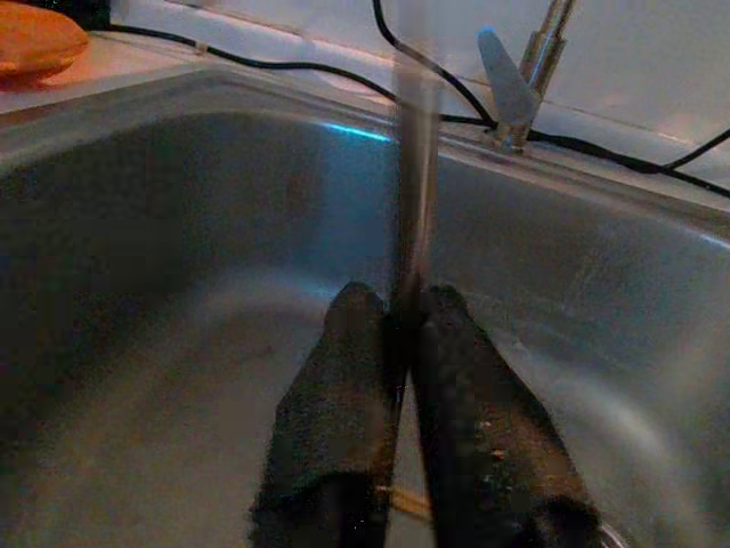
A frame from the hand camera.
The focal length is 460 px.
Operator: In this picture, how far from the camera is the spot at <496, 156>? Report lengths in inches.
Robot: The camera is 13.9 in from the spot at <496, 156>.
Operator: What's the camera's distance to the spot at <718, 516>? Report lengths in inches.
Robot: 11.8 in or so.
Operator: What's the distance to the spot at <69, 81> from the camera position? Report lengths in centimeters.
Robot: Its depth is about 29.5 cm.
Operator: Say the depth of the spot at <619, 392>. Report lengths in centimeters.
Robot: Roughly 37.0 cm from the viewpoint.
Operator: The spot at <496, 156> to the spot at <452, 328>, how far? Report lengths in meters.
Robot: Looks like 0.306 m.
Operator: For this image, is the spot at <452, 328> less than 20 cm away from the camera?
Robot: yes
